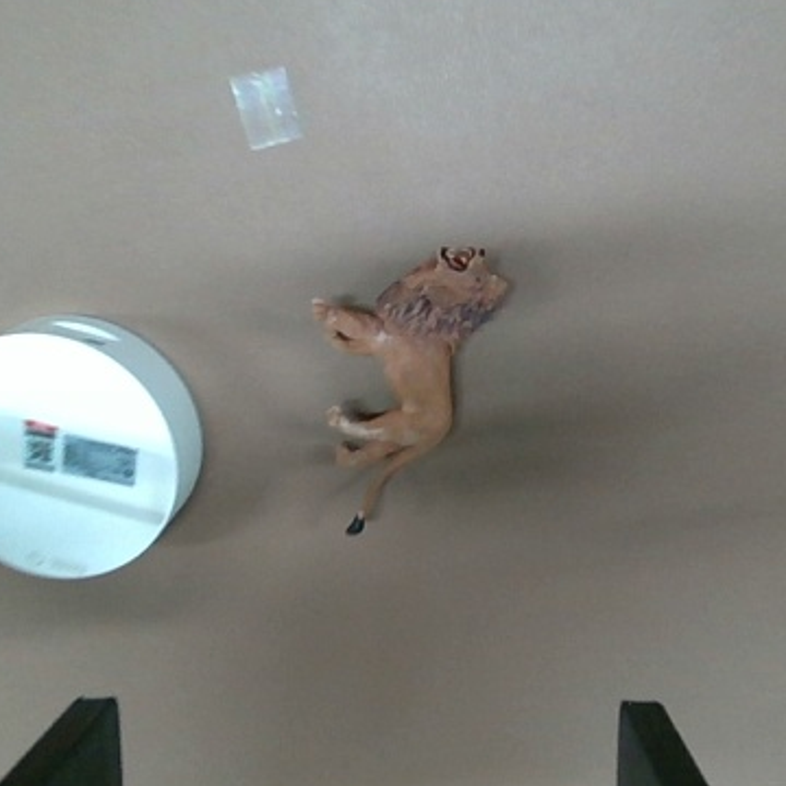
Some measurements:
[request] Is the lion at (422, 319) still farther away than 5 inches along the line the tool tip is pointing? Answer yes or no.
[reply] yes
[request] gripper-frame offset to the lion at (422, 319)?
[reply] right 0.3 inches, up 3.1 inches, forward 7.9 inches
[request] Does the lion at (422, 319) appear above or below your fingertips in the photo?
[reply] above
